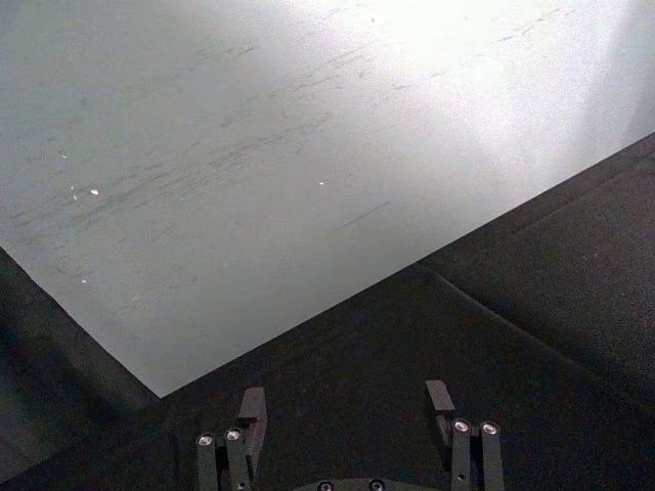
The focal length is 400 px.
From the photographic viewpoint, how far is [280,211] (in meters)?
0.673

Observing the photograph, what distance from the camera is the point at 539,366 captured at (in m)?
0.279

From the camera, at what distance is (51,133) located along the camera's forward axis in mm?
536

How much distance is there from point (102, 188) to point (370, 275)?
1.553ft

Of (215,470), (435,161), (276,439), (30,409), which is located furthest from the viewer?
(435,161)

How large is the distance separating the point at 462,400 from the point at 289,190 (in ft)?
1.517

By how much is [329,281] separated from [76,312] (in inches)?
16.24

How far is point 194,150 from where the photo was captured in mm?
601

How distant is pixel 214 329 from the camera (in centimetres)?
70.3

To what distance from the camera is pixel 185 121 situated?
0.584m

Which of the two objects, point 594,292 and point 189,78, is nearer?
point 594,292

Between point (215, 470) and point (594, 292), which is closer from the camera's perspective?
point (215, 470)

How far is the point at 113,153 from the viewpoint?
56.7 centimetres

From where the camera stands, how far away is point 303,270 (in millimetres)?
723

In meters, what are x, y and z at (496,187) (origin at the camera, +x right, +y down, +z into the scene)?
(0.339, -0.105, 0.812)

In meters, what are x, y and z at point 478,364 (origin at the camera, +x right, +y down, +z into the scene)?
(0.110, 0.093, 0.297)

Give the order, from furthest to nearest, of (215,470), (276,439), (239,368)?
(239,368), (276,439), (215,470)

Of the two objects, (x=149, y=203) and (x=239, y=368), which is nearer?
(x=239, y=368)

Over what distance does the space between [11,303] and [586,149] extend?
1.057 meters

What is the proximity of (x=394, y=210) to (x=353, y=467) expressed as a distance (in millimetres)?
535

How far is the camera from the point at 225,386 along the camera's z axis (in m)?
0.375

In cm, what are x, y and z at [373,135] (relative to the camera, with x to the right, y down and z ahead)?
(7.5, -17.7, 68.7)

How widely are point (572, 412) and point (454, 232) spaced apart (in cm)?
58.7
